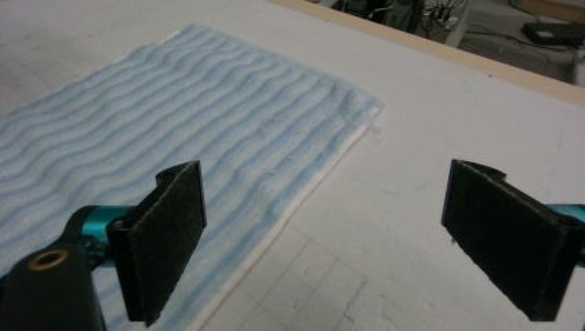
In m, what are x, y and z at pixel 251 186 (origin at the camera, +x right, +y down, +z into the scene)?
(-0.028, 0.015, 0.212)

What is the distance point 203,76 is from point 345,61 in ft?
0.490

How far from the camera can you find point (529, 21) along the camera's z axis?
1827 millimetres

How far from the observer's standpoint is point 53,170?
21.9 cm

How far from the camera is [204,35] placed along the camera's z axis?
36.0cm

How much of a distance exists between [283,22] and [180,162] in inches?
9.82

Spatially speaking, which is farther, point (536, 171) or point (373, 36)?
point (373, 36)

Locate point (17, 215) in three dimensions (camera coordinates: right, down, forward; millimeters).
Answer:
(-176, 33, 191)

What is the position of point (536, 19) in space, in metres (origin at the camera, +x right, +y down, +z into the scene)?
(1.509, -0.898, 1.844)

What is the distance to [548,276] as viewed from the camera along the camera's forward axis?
62 millimetres

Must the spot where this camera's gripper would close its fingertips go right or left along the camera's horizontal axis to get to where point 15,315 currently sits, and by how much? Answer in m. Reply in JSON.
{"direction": "left", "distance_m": 0.051}

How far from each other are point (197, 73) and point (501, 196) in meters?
0.292

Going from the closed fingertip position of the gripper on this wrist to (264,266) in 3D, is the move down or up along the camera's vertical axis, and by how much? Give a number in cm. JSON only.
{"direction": "down", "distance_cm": 5.3}

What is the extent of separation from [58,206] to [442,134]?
0.289 meters

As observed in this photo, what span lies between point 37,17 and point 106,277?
0.410m

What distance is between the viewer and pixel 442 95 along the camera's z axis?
283 mm

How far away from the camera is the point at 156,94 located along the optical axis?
28.2 centimetres

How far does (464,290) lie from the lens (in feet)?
0.545

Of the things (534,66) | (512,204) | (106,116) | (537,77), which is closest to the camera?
(512,204)

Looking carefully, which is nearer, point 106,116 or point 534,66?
point 106,116

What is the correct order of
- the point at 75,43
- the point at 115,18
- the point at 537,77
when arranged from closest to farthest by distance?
the point at 537,77 < the point at 75,43 < the point at 115,18

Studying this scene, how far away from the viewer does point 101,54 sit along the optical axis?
1.084 feet

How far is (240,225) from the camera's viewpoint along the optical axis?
19.2 centimetres

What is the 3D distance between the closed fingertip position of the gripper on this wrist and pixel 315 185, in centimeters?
10.1

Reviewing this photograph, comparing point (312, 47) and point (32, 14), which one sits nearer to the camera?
point (312, 47)

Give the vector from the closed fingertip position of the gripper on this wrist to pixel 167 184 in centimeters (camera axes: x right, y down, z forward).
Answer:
(-4.2, -0.1, -3.1)

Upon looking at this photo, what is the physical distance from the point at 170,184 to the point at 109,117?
0.735ft
